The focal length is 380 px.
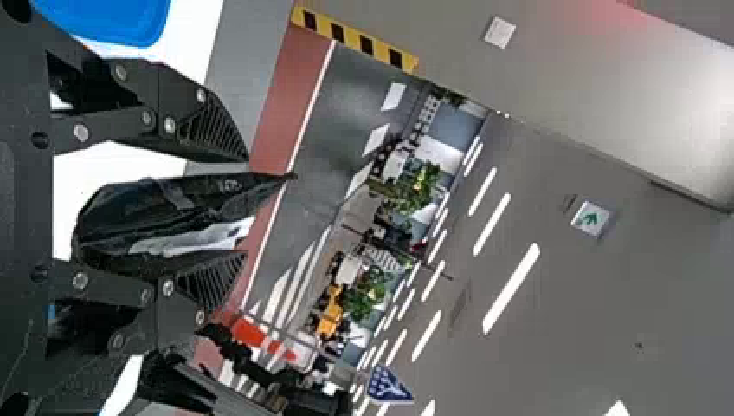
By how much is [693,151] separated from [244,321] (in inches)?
161.32

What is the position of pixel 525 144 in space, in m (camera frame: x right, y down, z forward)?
(3.047, -1.195, 7.210)

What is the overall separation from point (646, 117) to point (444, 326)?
17.629ft

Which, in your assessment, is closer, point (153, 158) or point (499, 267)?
point (153, 158)

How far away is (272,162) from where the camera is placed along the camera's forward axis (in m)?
3.292

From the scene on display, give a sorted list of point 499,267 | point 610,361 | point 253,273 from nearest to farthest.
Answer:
point 610,361, point 253,273, point 499,267

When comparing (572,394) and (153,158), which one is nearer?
(153,158)

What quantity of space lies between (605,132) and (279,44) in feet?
6.398

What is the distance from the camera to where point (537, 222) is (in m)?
4.650

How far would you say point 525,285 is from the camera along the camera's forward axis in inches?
162.76

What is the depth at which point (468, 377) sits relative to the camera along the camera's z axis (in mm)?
4533

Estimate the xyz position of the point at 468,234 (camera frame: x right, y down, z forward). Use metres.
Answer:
(2.195, 0.617, 8.166)

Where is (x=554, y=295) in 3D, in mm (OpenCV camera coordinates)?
(1717, 816, 3415)

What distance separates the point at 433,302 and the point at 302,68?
6.581 metres

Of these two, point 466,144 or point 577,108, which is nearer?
point 577,108

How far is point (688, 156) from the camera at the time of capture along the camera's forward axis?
6.453 feet

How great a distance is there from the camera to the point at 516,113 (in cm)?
210.0

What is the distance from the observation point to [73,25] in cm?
26.9

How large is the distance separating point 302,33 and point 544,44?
1676mm

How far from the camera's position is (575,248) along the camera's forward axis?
343.1 centimetres

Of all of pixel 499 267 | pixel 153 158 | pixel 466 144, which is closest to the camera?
pixel 153 158

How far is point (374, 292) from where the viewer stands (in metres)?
11.434

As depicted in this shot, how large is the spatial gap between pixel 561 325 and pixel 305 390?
2.280m
